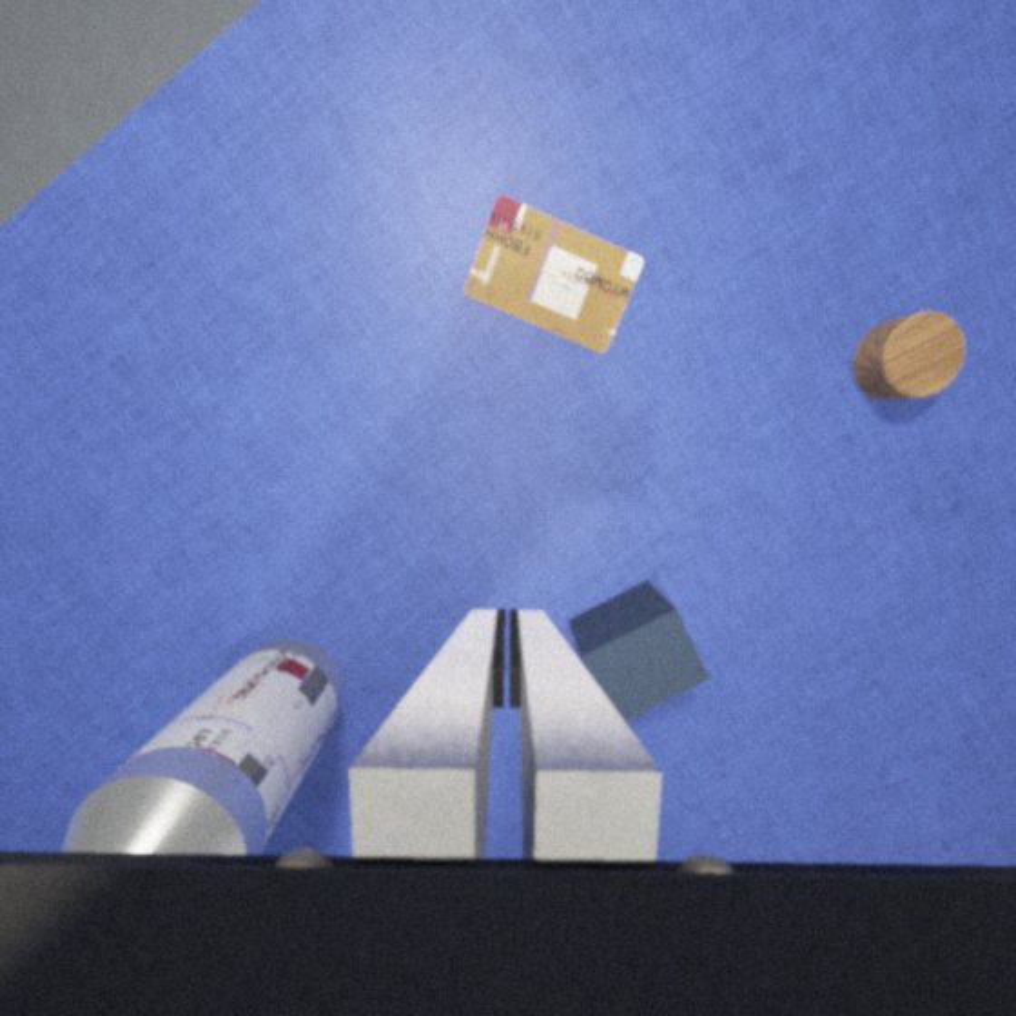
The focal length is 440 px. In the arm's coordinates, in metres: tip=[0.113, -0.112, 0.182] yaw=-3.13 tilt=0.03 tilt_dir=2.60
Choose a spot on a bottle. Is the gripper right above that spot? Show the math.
Bottle: at (220, 761)
Spot straight below the gripper: (502, 519)
Error right in the picture ≈ -0.115 m
Error up in the picture ≈ -0.082 m
Picture right, in the arm's axes = (cos(yaw), sin(yaw)) = (cos(-3.13), sin(-3.13)) = (-1.000, -0.012)
Picture up, in the arm's axes = (-sin(yaw), cos(yaw)) = (0.012, -1.000)
Move = error right * picture right + error up * picture up = -0.115 * (-1.000, -0.012) + (-0.082) * (0.012, -1.000) = (0.114, 0.083) m
New position = tip + move = (0.113, -0.112) + (0.114, 0.083) = (0.227, -0.029) m
Length of the move = sqrt(0.114^2 + 0.083^2) = 0.141 m
Lined up (within 0.02 m)? 0.141 >= 0.02, so no
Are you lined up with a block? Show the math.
Block: at (637, 650)
Spot straight below the gripper: (502, 519)
Error right in the picture ≈ 0.071 m
Error up in the picture ≈ -0.060 m
Picture right, in the arm's axes = (cos(yaw), sin(yaw)) = (cos(-3.13), sin(-3.13)) = (-1.000, -0.012)
Picture up, in the arm's axes = (-sin(yaw), cos(yaw)) = (0.012, -1.000)
Move = error right * picture right + error up * picture up = 0.071 * (-1.000, -0.012) + (-0.060) * (0.012, -1.000) = (-0.072, 0.059) m
New position = tip + move = (0.113, -0.112) + (-0.072, 0.059) = (0.041, -0.053) m
Length of the move = sqrt((-0.072)^2 + 0.059^2) = 0.093 m
Lined up (within 0.02 m)? 0.093 >= 0.02, so no
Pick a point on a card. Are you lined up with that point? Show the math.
Card: at (552, 274)
Spot straight below the gripper: (502, 519)
Error right in the picture ≈ 0.026 m
Error up in the picture ≈ 0.137 m
Picture right, in the arm's axes = (cos(yaw), sin(yaw)) = (cos(-3.13), sin(-3.13)) = (-1.000, -0.012)
Picture up, in the arm's axes = (-sin(yaw), cos(yaw)) = (0.012, -1.000)
Move = error right * picture right + error up * picture up = 0.026 * (-1.000, -0.012) + 0.137 * (0.012, -1.000) = (-0.024, -0.137) m
New position = tip + move = (0.113, -0.112) + (-0.024, -0.137) = (0.089, -0.249) m
Length of the move = sqrt((-0.024)^2 + (-0.137)^2) = 0.139 m
Lined up (within 0.02 m)? 0.139 >= 0.02, so no
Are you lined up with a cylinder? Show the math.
Cylinder: at (909, 356)
Spot straight below the gripper: (502, 519)
Error right in the picture ≈ 0.211 m
Error up in the picture ≈ 0.094 m
Picture right, in the arm's axes = (cos(yaw), sin(yaw)) = (cos(-3.13), sin(-3.13)) = (-1.000, -0.012)
Picture up, in the arm's axes = (-sin(yaw), cos(yaw)) = (0.012, -1.000)
Move = error right * picture right + error up * picture up = 0.211 * (-1.000, -0.012) + 0.094 * (0.012, -1.000) = (-0.210, -0.097) m
New position = tip + move = (0.113, -0.112) + (-0.210, -0.097) = (-0.097, -0.209) m
Length of the move = sqrt((-0.210)^2 + (-0.097)^2) = 0.231 m
Lined up (within 0.02 m)? 0.231 >= 0.02, so no
